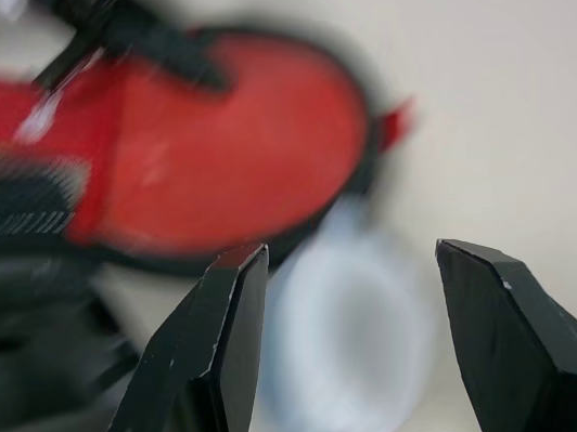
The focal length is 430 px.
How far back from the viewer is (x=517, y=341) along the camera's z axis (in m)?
0.066

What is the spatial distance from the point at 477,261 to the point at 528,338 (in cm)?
2.1

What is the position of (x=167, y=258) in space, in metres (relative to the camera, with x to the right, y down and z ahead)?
(-0.064, 0.023, 0.230)

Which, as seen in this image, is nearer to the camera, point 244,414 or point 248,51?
point 244,414

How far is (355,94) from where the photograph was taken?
0.272 m

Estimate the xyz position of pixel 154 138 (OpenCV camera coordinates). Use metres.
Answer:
(-0.080, -0.047, 0.256)

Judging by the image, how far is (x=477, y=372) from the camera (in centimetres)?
7.8

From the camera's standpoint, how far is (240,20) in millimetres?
297

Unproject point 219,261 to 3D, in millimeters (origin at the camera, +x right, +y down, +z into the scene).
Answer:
(-13, 9, 85)

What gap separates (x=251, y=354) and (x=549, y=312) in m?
0.052

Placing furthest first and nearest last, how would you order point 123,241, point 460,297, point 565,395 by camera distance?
point 123,241
point 460,297
point 565,395

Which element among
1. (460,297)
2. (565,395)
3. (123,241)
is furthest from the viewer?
(123,241)

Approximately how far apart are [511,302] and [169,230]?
0.195 m

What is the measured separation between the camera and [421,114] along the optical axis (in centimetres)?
27.3

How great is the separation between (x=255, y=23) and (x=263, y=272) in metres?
0.245

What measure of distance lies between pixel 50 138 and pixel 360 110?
18.7cm

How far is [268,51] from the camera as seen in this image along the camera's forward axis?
0.283 m

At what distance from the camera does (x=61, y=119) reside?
0.843 feet

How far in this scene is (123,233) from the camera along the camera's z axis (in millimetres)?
235

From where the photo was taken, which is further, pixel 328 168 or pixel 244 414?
pixel 328 168

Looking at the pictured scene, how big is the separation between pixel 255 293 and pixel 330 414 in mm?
138

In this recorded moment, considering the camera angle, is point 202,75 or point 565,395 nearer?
point 565,395

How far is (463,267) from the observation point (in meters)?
0.088
